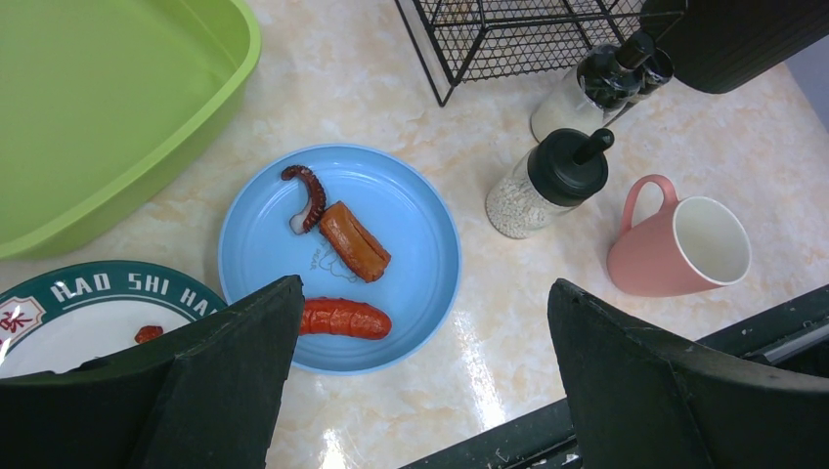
Q: how far are the fingertips from the sausage at (337, 317) in millimeters? No need to be exact.
Answer: From the fingertips, the distance to the sausage at (337, 317) comes to 196 mm.
Fingertip proximity: the blue plate at (395, 204) or the black-lidded jar at (556, 176)?
Answer: Of the two candidates, the blue plate at (395, 204) and the black-lidded jar at (556, 176), the one nearest the TCP is the black-lidded jar.
What distance separates the pink mug at (680, 254) from the camera in millimeters? No need to be exact.
Answer: The z-distance from the camera to the pink mug at (680, 254) is 346 mm.
In this wrist-cam shot, is the pink mug at (680, 254) right of the fingers?
Answer: yes
